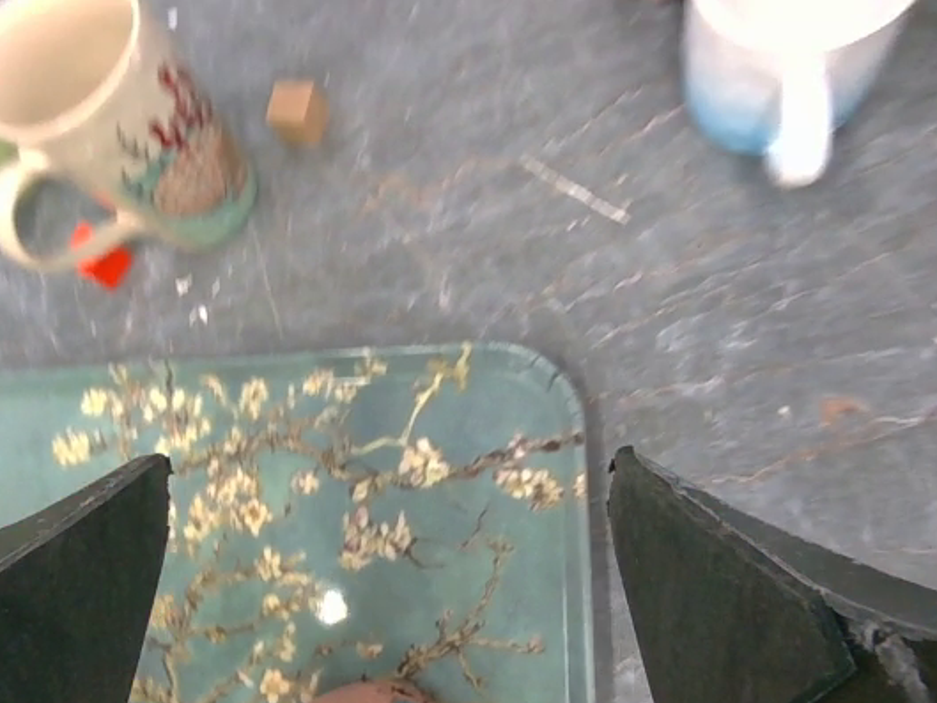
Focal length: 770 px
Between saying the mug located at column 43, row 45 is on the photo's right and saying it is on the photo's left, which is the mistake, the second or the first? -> the first
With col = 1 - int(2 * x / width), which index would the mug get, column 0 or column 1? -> column 1
